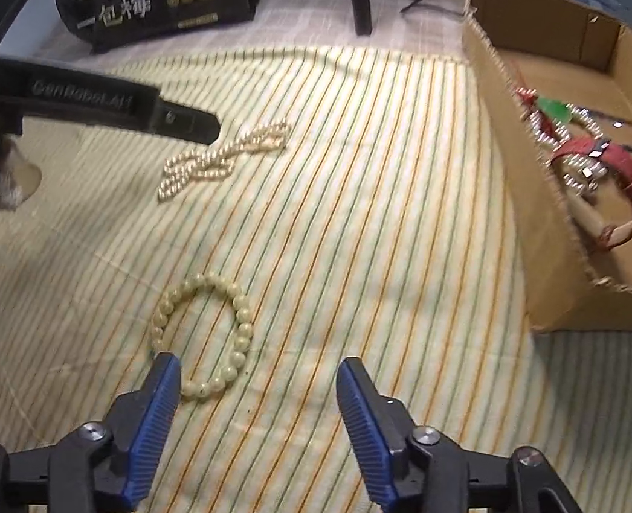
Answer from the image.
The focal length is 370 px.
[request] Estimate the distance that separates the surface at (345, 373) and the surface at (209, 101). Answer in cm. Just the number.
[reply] 23.9
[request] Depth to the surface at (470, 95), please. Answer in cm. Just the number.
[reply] 23.7
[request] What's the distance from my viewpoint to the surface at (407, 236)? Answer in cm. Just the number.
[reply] 19.0
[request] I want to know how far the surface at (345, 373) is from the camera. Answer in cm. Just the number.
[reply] 10.9
